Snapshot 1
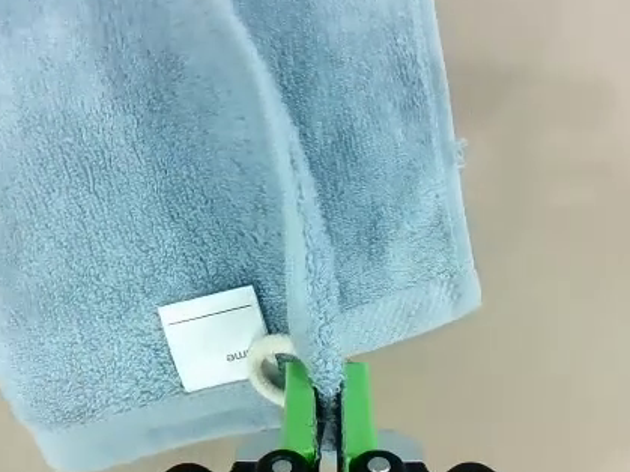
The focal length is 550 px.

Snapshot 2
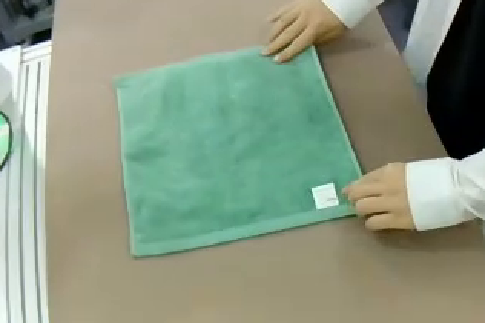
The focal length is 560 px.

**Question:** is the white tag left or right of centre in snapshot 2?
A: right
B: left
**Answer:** A

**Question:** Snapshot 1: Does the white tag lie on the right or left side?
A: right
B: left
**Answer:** B

